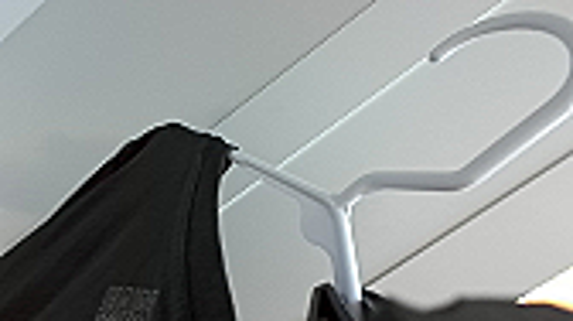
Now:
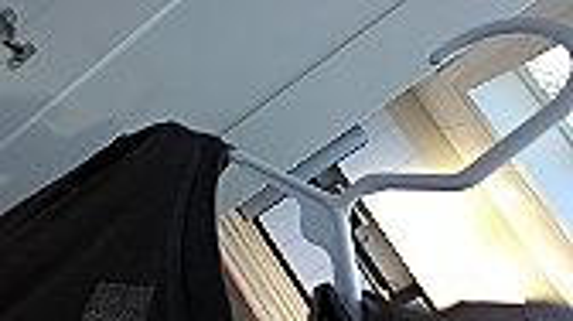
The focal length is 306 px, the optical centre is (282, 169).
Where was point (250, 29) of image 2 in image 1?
[258, 266]
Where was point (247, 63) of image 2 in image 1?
[254, 301]
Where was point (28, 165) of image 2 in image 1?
out of view
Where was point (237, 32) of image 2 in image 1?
[245, 269]
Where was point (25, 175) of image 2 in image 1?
out of view
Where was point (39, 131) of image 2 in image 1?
out of view
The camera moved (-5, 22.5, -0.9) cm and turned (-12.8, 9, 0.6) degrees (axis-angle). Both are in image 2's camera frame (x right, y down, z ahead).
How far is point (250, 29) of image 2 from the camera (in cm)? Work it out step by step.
In image 1: (258, 266)
Lens distortion: small
Without the rotation = (258, 266) rotated by (12.8, -9, -0.6) degrees = (211, 196)
Shift in y = 196 - 29 = 167 px
Pixels from centre = 196 - 169 = 27 px
Depth = (focal length * move down - pixels from centre * move ahead) / shift = (306 * 22.5 - 27 * (-0.9)) / 167 = (6885 - (-24.3)) / 167 = 6909.3 / 167 = 41.4 cm
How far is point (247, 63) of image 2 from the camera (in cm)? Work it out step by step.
In image 1: (254, 301)
Lens distortion: small
Without the rotation = (254, 301) rotated by (12.8, -9, -0.6) degrees = (209, 229)
Shift in y = 229 - 63 = 166 px
Pixels from centre = 229 - 169 = 60 px
Depth = (focal length * move down - pixels from centre * move ahead) / shift = (306 * 22.5 - 60 * (-0.9)) / 166 = (6885 - (-54)) / 166 = 6939 / 166 = 41.8 cm
